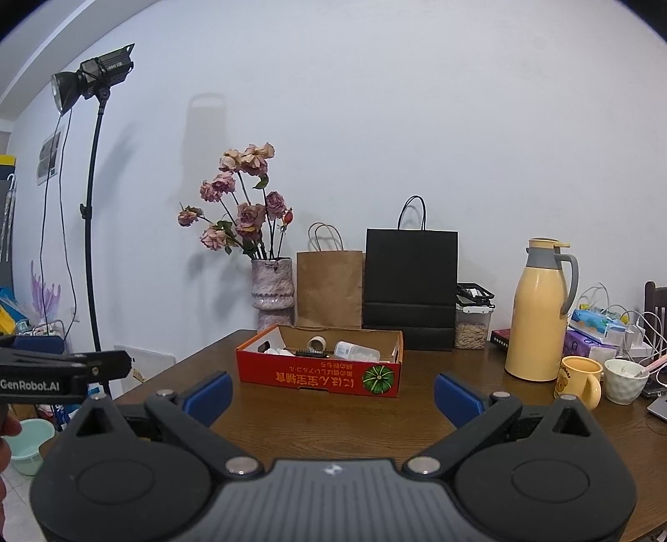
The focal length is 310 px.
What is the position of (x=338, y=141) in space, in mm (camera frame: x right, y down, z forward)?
(11, -503, 888)

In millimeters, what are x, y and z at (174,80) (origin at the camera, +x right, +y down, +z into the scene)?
(-698, -958, 953)

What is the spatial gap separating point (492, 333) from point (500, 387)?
1.008 ft

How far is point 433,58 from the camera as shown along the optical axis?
76.7 cm

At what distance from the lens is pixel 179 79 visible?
948mm

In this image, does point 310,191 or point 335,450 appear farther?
point 310,191

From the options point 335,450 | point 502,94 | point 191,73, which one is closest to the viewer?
point 335,450

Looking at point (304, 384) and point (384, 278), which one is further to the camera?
point (384, 278)

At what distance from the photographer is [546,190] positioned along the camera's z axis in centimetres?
77.7

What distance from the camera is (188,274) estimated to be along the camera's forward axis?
1.074 m

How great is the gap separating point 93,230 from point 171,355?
0.772 metres

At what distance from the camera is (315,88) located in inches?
34.10

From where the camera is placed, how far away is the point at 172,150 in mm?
1006

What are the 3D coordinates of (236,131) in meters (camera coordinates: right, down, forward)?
(-0.347, -0.602, 0.945)

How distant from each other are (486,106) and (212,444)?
109.8 cm

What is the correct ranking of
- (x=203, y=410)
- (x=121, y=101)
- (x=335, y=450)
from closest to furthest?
(x=203, y=410) < (x=335, y=450) < (x=121, y=101)

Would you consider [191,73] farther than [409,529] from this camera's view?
Yes

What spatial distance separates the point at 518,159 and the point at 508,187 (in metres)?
0.110

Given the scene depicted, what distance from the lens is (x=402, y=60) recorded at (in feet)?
2.593

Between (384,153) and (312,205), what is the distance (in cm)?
28.0

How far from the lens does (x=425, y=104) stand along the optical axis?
810 mm

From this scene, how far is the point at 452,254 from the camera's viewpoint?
0.775 metres

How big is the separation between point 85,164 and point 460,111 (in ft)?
5.755
